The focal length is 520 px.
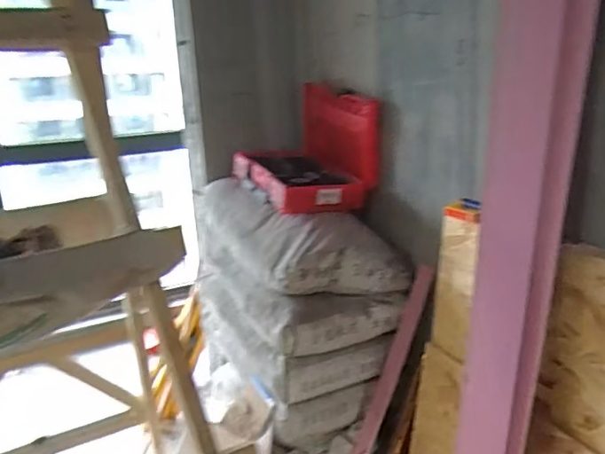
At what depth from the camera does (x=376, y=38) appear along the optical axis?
1.38m

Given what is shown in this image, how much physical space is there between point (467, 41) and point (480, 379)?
0.69m

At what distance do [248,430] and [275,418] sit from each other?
0.10m

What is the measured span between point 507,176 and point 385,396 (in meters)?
0.68

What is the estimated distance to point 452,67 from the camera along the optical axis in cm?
117.0

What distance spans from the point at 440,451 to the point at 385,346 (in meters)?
0.28

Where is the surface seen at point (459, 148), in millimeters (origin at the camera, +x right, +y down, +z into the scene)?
(355, -177, 1183)

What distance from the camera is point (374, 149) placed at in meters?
1.45

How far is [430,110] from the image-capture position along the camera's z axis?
126.1cm

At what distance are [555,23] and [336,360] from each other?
33.71 inches

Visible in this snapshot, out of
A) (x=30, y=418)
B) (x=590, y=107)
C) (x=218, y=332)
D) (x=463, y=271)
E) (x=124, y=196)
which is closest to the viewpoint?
(x=124, y=196)

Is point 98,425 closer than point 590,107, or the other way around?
point 590,107

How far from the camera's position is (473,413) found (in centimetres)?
99.8

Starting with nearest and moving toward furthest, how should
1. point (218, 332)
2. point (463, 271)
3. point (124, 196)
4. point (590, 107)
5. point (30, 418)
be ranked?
point (124, 196), point (590, 107), point (463, 271), point (30, 418), point (218, 332)

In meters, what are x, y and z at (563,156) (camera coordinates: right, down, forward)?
(0.426, -0.115, 0.856)

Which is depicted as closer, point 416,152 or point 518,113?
point 518,113

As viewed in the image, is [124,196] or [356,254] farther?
[356,254]

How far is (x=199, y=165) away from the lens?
69.65 inches

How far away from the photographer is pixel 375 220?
147.8cm

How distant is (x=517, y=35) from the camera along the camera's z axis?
905 mm

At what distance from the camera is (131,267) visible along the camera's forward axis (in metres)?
0.70

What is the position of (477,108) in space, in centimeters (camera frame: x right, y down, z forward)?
(37.6, -25.4, 112.6)

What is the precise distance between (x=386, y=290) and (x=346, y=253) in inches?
5.53
